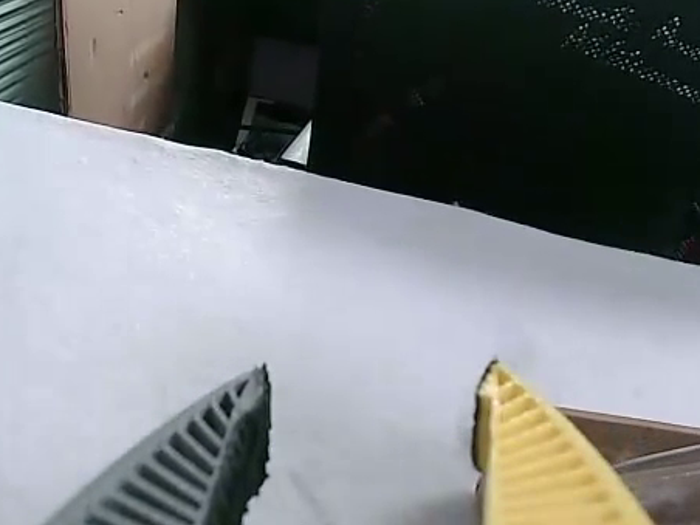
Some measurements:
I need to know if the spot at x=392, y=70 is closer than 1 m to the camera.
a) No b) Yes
b
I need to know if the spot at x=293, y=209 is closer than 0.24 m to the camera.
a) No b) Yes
a
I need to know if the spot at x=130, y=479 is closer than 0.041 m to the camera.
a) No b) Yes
a
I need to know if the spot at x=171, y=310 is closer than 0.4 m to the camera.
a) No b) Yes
b
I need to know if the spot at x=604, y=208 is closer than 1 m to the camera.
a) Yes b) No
a
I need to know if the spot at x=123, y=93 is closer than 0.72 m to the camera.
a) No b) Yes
a
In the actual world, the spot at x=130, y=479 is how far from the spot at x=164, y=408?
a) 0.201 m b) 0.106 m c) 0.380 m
a
